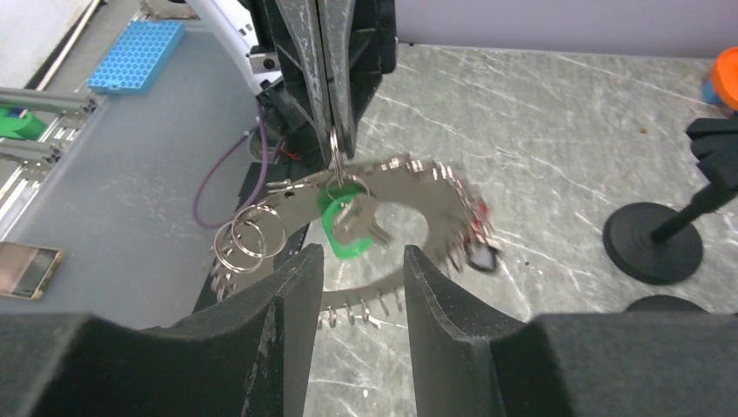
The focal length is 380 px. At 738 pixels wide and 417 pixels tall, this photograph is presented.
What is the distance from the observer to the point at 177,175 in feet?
2.053

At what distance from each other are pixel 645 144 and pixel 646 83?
0.124 meters

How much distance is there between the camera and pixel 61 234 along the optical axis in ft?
1.973

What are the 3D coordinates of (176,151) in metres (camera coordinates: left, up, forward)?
(0.347, 0.096, 0.652)

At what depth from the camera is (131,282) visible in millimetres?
545

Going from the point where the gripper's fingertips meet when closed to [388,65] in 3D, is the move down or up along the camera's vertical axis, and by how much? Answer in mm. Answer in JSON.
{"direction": "up", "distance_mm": 94}

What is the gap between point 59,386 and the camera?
31 mm

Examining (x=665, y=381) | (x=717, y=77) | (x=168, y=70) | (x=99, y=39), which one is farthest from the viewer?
(x=99, y=39)

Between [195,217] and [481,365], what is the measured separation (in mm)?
609

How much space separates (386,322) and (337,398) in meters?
0.105

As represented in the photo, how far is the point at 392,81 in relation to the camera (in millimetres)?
670

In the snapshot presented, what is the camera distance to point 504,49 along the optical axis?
71.7 cm

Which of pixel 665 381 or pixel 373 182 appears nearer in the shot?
pixel 665 381

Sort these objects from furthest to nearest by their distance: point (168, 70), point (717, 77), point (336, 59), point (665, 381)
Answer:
point (168, 70)
point (717, 77)
point (336, 59)
point (665, 381)

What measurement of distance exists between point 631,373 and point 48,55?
9.547 ft

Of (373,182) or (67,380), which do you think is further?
(373,182)

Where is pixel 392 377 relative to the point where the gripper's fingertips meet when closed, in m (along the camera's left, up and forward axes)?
(-0.025, -0.184, 0.297)

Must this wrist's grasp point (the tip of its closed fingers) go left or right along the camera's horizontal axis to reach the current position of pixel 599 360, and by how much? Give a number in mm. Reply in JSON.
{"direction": "right", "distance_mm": 24}

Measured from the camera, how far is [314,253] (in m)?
0.132

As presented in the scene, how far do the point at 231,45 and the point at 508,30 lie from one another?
49.2 cm

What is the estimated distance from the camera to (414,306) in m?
0.108

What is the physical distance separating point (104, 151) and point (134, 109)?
0.330 ft

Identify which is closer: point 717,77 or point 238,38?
point 238,38

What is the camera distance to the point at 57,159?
682 mm

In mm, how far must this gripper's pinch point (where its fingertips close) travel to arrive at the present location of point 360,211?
17

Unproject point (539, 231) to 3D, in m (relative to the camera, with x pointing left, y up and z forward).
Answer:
(-0.220, -0.034, 0.508)

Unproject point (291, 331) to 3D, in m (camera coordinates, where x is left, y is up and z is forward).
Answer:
(0.021, -0.032, 0.096)
